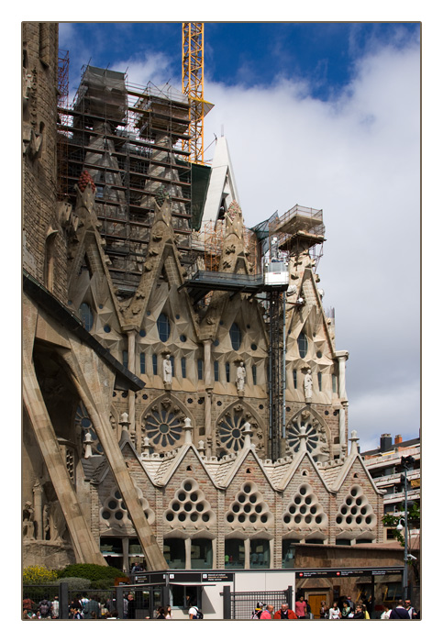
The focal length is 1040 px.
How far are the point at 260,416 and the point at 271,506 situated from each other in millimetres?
7902

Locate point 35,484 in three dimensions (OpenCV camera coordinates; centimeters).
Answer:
(-504, 443, 2822)

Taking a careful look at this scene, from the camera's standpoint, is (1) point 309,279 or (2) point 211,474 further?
(1) point 309,279

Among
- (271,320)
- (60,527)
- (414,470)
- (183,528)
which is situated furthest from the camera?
(414,470)

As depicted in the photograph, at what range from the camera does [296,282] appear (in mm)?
49500

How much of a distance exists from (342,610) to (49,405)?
10.7m

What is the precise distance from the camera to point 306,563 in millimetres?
33719

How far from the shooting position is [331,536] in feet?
126

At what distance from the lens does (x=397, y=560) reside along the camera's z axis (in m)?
34.1

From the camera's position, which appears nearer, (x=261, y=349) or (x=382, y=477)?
(x=261, y=349)

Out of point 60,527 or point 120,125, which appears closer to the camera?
point 60,527

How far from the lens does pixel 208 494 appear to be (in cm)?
3688

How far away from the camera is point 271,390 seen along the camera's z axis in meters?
45.4

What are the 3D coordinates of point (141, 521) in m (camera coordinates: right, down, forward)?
(-2.29, 5.76, 29.95)

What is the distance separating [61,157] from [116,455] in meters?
18.2

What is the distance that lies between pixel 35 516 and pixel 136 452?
8343mm

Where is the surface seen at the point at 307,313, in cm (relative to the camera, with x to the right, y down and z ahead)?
(400, -36, 4834)

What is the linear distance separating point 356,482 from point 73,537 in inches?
621

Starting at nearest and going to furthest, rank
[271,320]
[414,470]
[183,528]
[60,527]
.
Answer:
1. [60,527]
2. [183,528]
3. [271,320]
4. [414,470]

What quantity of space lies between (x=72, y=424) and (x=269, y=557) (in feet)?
32.2

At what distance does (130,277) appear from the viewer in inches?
1928

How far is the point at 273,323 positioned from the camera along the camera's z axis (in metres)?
46.4

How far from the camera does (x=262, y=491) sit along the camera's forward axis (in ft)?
124
